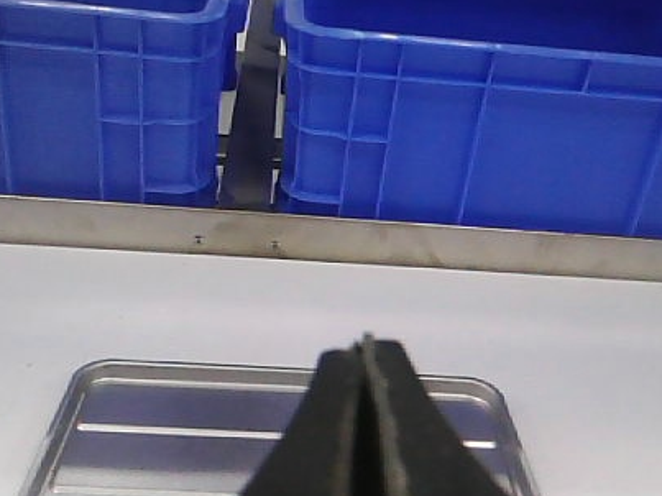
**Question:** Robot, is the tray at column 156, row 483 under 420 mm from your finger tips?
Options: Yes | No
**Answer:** Yes

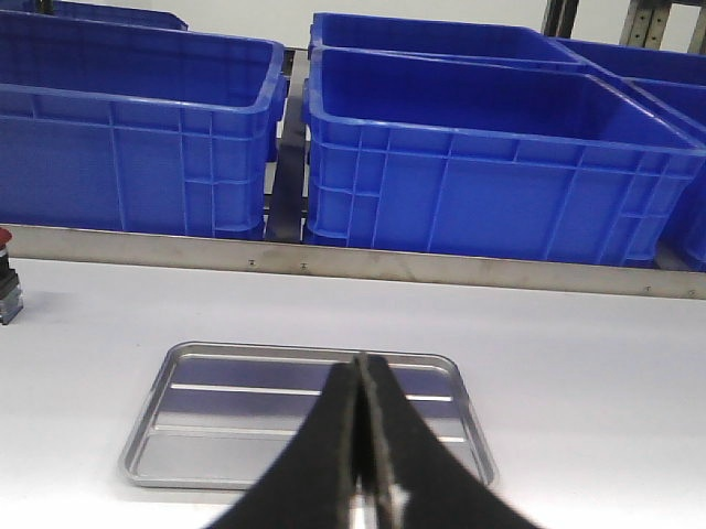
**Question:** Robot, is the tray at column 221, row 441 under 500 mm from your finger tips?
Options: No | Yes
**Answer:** Yes

